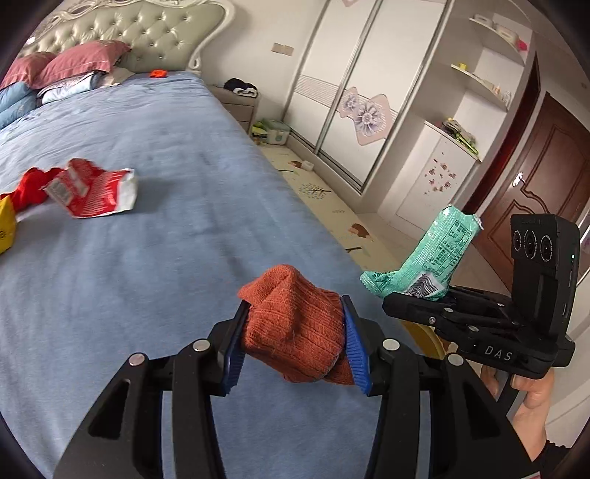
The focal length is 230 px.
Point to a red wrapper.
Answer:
(98, 191)

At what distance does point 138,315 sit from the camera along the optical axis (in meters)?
0.116

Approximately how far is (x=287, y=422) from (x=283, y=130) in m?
2.048

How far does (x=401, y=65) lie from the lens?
906 mm

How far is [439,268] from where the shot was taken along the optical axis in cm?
12.1

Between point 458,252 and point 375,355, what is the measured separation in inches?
3.24

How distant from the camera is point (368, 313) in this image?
0.185 m

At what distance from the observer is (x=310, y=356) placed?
3.63 inches

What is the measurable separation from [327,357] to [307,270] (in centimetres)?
11.0

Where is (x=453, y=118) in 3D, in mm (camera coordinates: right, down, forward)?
(1114, -902, 1121)

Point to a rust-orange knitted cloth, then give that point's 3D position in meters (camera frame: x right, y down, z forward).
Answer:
(293, 324), at (-0.001, 0.033, 0.093)

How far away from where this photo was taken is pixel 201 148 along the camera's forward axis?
1.038ft

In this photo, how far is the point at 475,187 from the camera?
4.188 ft

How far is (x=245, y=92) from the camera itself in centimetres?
133.6

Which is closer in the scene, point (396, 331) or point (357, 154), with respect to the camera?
point (396, 331)

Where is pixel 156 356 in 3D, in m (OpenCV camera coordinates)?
(-0.082, 0.064, 0.103)

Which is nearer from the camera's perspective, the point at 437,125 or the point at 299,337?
the point at 299,337

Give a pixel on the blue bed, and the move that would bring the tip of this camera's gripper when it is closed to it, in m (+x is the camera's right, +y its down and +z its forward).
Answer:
(155,258), offset (-0.109, -0.025, 0.021)

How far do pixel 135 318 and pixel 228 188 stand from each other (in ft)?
0.607

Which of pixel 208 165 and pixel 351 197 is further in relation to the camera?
pixel 351 197
